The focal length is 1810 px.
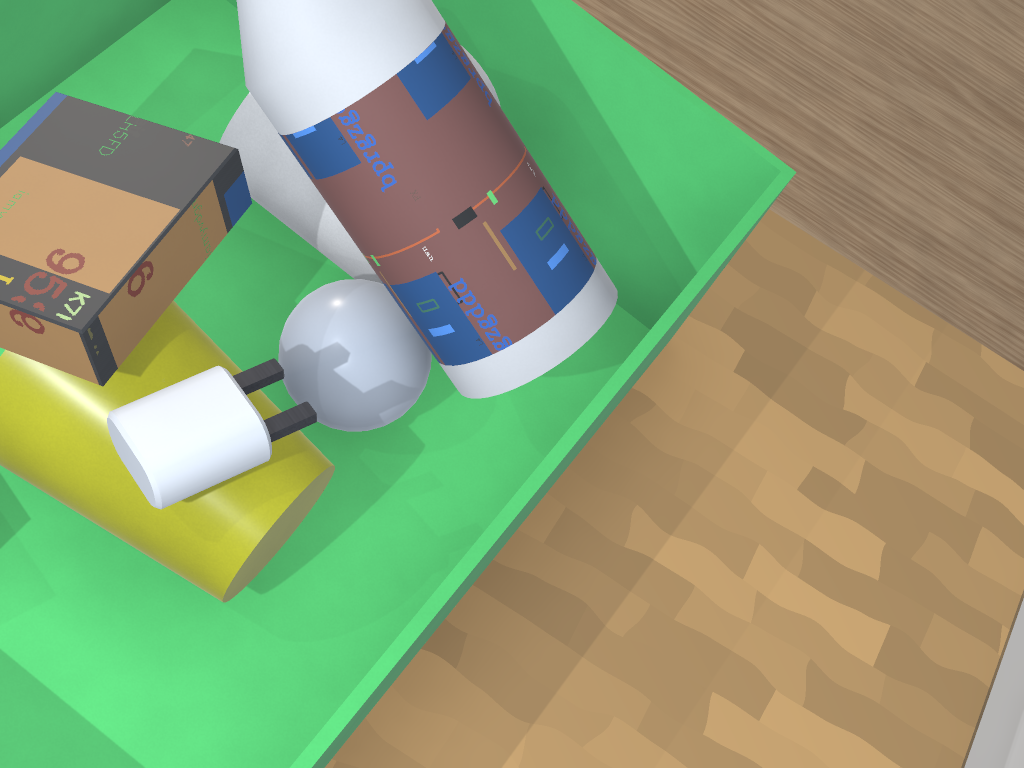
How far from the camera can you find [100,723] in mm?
601

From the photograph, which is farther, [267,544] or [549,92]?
[549,92]

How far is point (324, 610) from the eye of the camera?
64.8 cm

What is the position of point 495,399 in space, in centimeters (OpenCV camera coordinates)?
(-0.7, 0.6, 71.9)

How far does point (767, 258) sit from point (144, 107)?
279 mm

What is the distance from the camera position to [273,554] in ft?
2.078

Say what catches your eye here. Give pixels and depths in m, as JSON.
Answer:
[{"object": "plug", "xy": [200, 432], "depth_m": 0.556}, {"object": "box", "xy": [104, 230], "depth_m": 0.561}]

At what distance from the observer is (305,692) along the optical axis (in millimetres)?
630

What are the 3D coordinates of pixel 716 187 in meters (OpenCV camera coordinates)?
(0.078, -0.075, 0.691)

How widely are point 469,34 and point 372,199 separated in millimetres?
140

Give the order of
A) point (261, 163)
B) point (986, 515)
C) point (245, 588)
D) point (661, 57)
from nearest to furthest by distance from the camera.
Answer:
1. point (245, 588)
2. point (261, 163)
3. point (986, 515)
4. point (661, 57)

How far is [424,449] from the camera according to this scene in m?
0.696

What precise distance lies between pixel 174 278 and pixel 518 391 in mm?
192

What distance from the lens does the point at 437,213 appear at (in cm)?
59.8

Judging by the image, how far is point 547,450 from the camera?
715mm

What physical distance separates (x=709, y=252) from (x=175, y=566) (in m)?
0.250

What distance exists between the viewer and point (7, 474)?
2.083 ft
